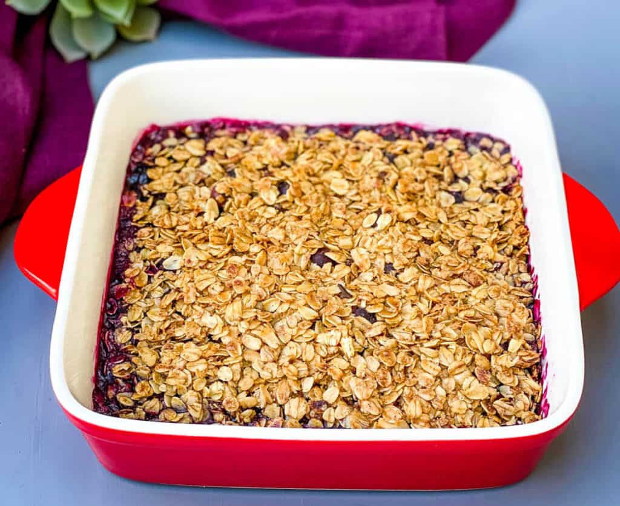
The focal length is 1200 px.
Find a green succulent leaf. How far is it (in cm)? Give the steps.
Location: (93, 34)
Edges: (72, 21), (110, 45)
Apparent size = sqrt((110 - 72)**2 + (45 - 21)**2) = 45 px
Physical size ~ 2.4 cm
Depth = focal length * physical size / apparent size = 1200 * 2.4 / 45 = 64.0 cm
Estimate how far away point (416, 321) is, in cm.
52.4
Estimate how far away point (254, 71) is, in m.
0.579
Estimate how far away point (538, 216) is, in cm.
54.7
